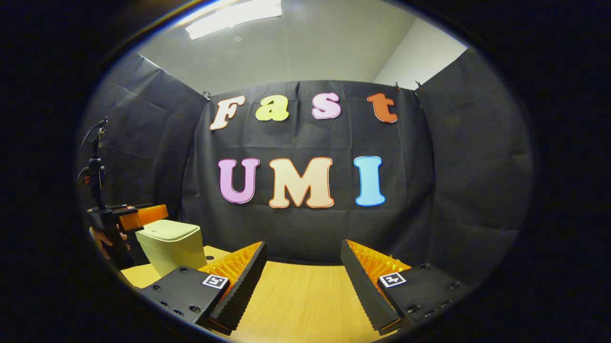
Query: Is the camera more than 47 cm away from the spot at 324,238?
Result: Yep.
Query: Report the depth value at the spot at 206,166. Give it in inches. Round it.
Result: The spot at 206,166 sits about 36 in away.
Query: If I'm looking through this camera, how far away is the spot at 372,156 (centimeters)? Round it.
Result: I'd estimate 77 cm.
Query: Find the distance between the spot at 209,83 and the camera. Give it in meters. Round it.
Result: Looks like 1.44 m.
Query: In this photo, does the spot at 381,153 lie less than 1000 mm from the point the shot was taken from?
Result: Yep.
